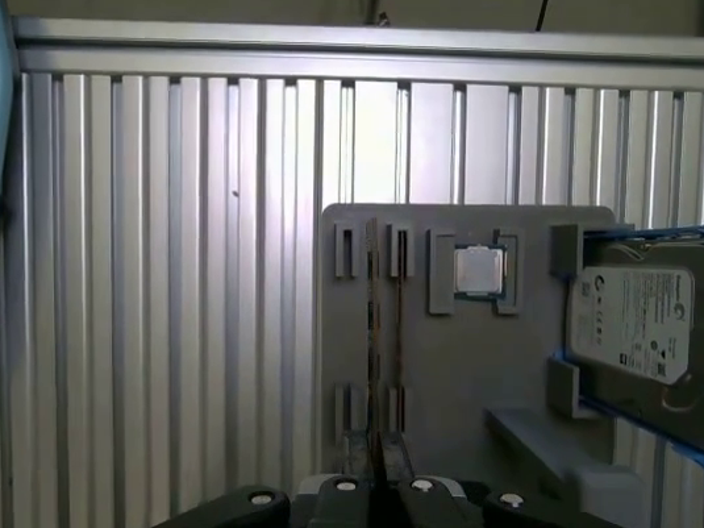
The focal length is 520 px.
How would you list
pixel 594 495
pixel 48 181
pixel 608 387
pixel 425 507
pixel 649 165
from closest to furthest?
1. pixel 425 507
2. pixel 594 495
3. pixel 608 387
4. pixel 48 181
5. pixel 649 165

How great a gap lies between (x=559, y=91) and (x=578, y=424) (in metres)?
0.236

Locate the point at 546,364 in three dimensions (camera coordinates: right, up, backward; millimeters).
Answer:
(137, -71, -368)

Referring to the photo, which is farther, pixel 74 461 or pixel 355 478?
pixel 74 461

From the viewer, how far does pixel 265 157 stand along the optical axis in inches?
14.08

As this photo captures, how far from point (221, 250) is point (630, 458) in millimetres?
330

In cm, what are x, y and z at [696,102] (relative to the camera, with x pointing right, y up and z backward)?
(24.3, 11.4, -37.7)

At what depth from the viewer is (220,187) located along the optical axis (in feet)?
1.166

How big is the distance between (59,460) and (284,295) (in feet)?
0.650

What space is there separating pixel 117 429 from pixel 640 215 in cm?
40.0

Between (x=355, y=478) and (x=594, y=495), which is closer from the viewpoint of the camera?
(x=355, y=478)

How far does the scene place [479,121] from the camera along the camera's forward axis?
1.206 ft

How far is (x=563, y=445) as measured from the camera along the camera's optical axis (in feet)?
0.962

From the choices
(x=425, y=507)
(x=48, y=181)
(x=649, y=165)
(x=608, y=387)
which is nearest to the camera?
(x=425, y=507)

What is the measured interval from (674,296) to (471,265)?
124 millimetres

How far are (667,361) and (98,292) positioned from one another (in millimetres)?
347

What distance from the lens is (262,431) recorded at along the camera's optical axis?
0.360m

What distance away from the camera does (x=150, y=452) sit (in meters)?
0.355

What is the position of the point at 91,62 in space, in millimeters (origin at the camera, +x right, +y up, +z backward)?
(-176, 136, -349)

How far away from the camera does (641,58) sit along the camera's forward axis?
375 mm

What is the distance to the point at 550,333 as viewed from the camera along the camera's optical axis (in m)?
0.368

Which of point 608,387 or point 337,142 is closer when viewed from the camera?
point 608,387

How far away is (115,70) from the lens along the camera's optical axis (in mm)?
350
